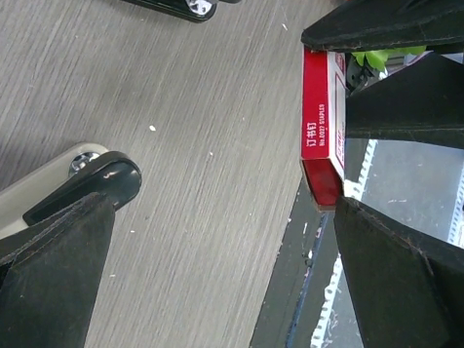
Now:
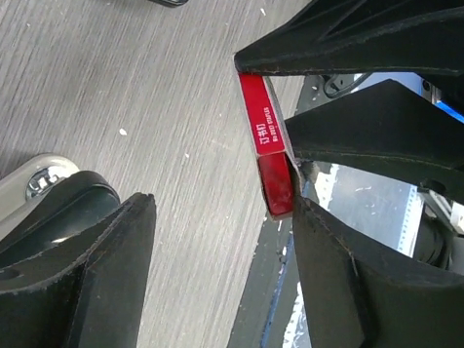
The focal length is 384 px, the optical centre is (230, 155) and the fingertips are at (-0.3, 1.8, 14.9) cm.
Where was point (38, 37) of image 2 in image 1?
[83, 46]
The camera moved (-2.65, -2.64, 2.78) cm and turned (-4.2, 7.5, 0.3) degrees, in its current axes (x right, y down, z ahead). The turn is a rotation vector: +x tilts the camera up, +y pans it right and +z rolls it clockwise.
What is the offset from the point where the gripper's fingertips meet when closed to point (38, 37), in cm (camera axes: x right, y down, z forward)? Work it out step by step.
Same point in image 1: (83, 46)
Lens distortion: small
Corrected for the turn = (83, 46) rotated by (4.2, -7.5, -0.3) degrees = (17, 8)
Disparity in y = 8 - 37 = -29 px
Pixels from centre = 8 - 155 = -147 px
Depth = (focal length * move down - pixels from centre * move ahead) / disparity = (384 * (-2.64) - (-147) * 2.78) / (-29) = (-1013.76 - (-408.66)) / (-29) = -605.1 / (-29) = 20.9 cm
Right of the camera ≈ -10.6 cm
Down from the camera ≈ -6.5 cm
Offset = (right, down, depth) - fingertips = (-10.6, -6.5, 20.9) - (-0.3, 1.8, 14.9) = (-10.3, -8.3, 6.0) cm
Between the fingers? no
